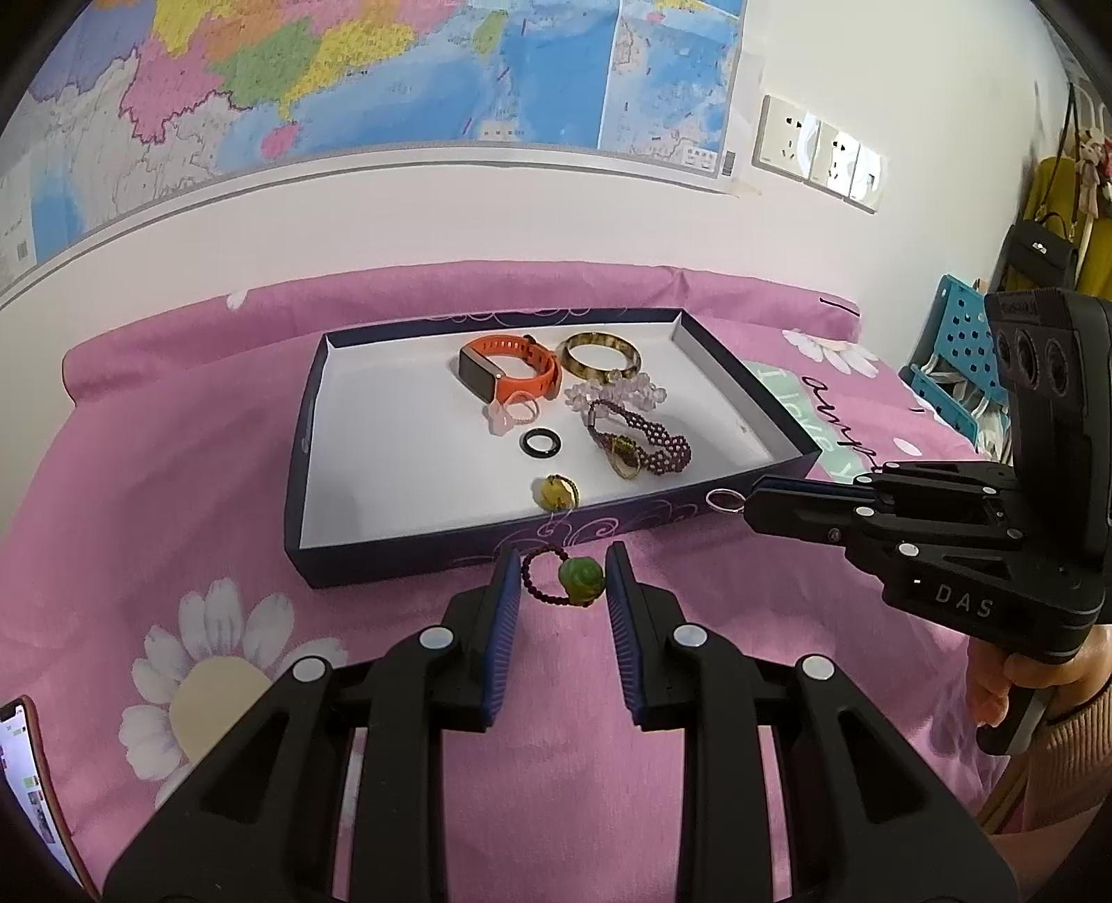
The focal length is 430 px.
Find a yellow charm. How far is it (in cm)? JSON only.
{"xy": [557, 493], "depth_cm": 21.4}
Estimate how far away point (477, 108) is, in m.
0.26
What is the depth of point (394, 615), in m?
0.16
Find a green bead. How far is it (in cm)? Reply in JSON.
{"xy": [581, 575], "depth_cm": 12.2}
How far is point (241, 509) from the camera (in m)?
0.18
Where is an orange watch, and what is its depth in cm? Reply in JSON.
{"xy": [480, 374], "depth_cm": 26.2}
